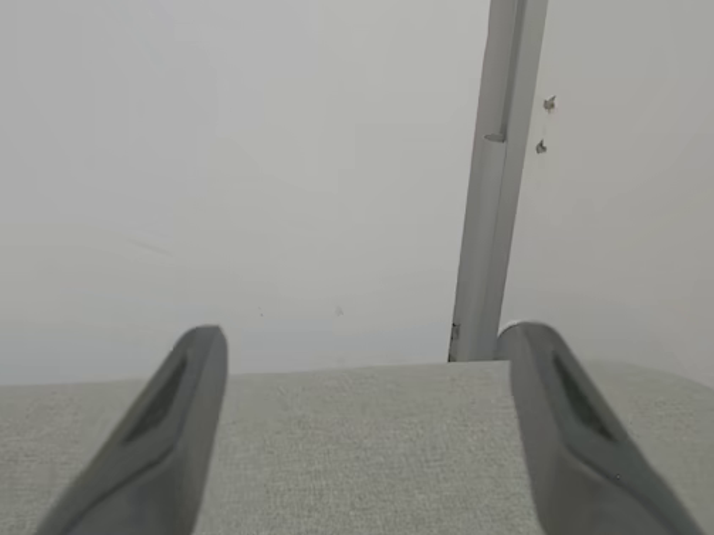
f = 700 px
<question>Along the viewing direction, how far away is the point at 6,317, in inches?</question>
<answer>Maybe 21.3 in.</answer>
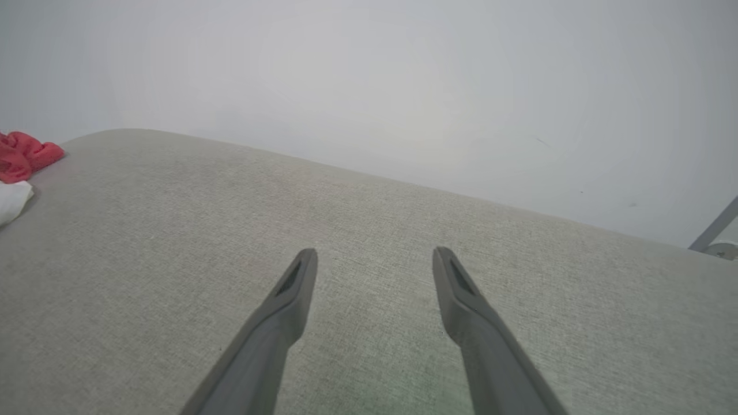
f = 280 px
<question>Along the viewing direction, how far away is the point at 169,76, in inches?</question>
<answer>Maybe 22.2 in.</answer>
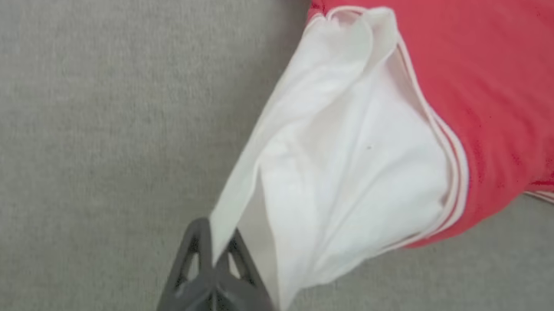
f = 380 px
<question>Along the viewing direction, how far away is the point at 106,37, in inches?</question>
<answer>Maybe 9.4 in.</answer>
